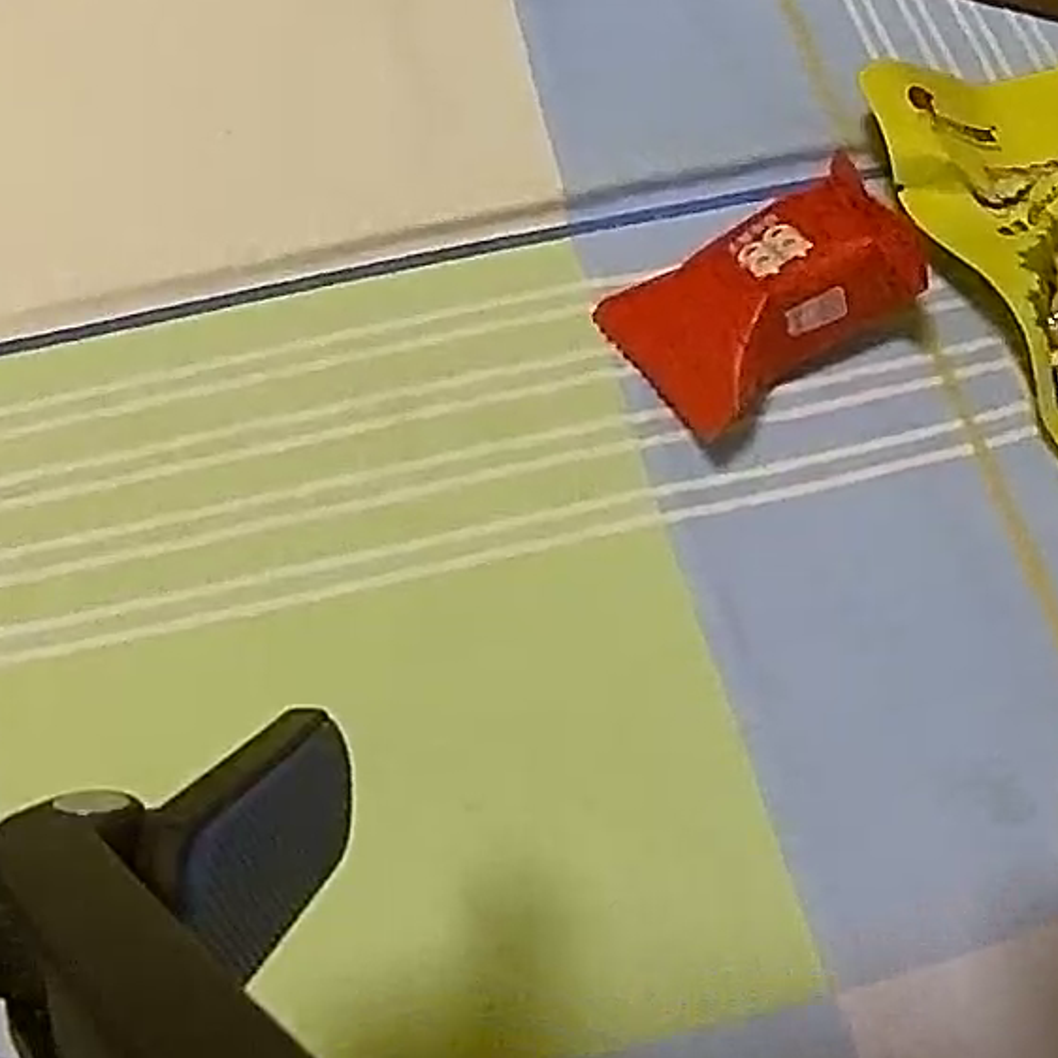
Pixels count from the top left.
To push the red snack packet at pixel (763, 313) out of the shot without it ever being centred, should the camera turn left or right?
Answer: left
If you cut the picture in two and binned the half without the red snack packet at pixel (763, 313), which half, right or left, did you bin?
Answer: left
